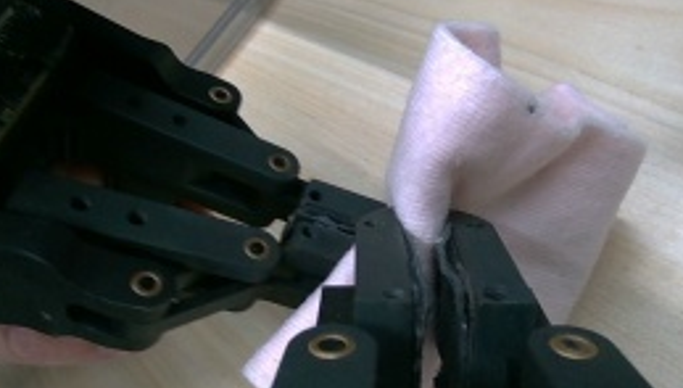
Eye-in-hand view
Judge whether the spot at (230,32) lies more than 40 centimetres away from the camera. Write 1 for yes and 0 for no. 0
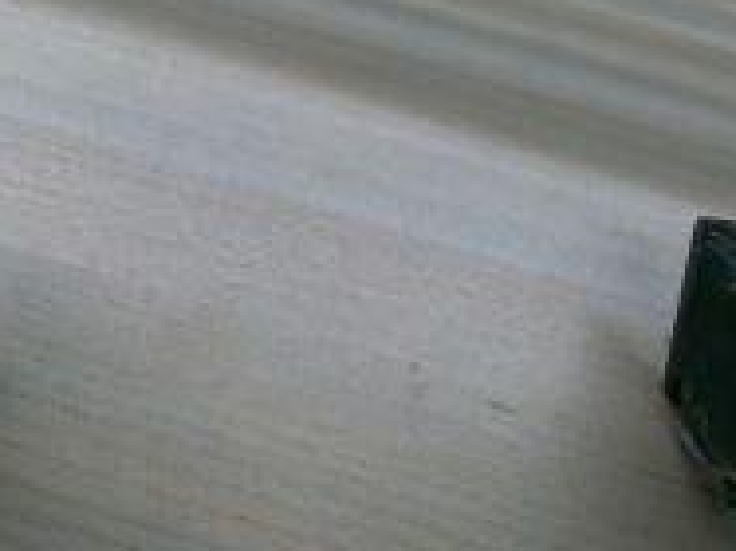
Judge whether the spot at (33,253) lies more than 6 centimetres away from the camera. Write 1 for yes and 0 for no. 1
